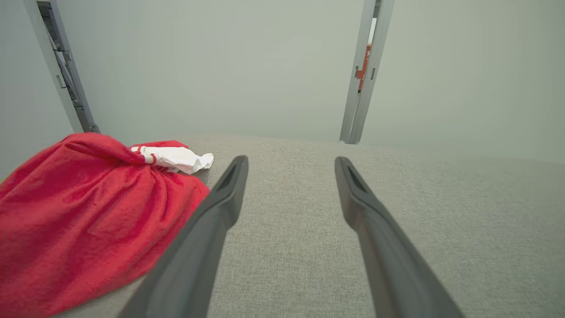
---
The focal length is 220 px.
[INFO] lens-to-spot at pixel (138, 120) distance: 81 centimeters
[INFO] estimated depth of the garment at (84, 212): 18 centimeters
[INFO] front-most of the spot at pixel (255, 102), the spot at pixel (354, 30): The spot at pixel (354, 30)
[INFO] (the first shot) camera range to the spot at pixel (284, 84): 71 centimeters
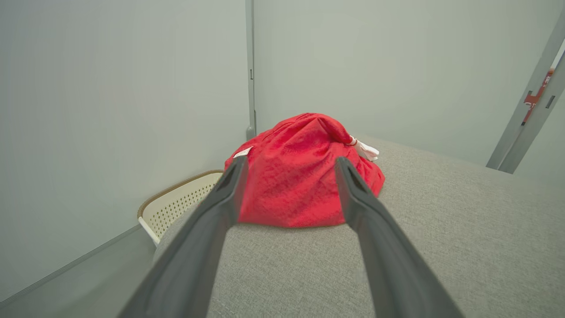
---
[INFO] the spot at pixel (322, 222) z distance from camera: 27 centimeters
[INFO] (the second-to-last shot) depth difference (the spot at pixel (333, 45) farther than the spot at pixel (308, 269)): 43 centimeters
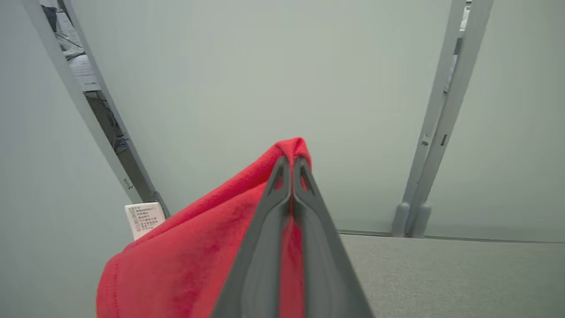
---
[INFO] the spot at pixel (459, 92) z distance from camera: 52 centimeters
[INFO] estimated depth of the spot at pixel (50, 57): 41 centimeters
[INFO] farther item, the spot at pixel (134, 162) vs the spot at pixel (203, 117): The spot at pixel (134, 162)
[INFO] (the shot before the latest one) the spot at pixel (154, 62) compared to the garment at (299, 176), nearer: The garment at (299, 176)
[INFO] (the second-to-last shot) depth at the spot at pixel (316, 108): 90 centimeters
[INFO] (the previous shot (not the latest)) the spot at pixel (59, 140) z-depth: 40 centimeters
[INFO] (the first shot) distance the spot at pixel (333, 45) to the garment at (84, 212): 68 centimeters
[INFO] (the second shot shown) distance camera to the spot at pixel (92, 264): 52 centimeters
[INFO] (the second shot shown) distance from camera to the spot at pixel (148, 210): 59 centimeters
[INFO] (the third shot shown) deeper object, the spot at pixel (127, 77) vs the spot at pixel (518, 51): The spot at pixel (127, 77)
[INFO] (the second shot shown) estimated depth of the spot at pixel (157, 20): 48 centimeters
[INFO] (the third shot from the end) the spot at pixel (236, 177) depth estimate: 9 centimeters
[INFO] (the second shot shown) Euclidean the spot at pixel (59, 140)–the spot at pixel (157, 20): 32 centimeters
